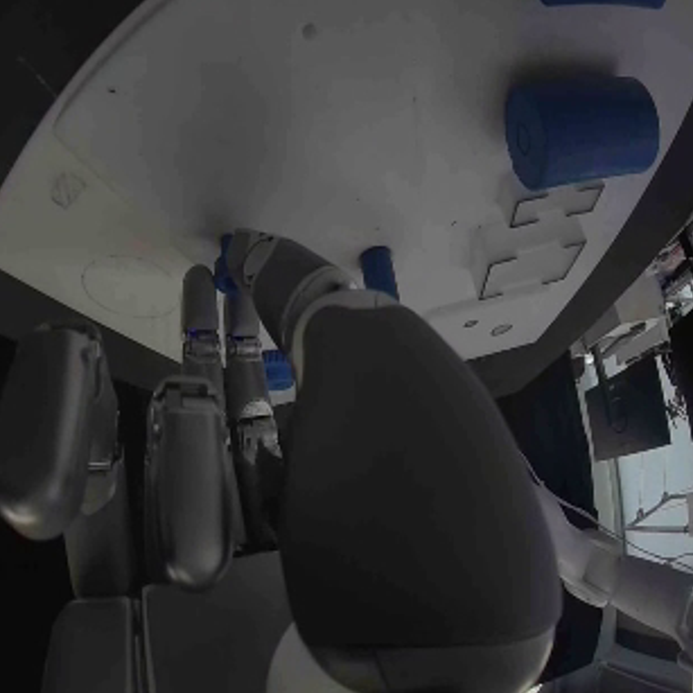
- Give me the range from the camera to the board @ (351, 80). (Unit: millimetres)
- 78 millimetres.
- depth of the surface at (213, 231)
(Unit: millimetres)
- 117 millimetres.
- how far between the surface at (477, 251) and the board @ (351, 80)
(Unit: millimetres)
- 125 millimetres.
- I need to know if the surface at (111, 296) is closer than 60 millimetres to the camera.
- No.
- Measure the surface at (48, 193) to the surface at (229, 82), straight line. (Unit: millimetres)
- 92 millimetres.
- Find the depth of the surface at (477, 251). (Unit: millimetres)
- 175 millimetres.
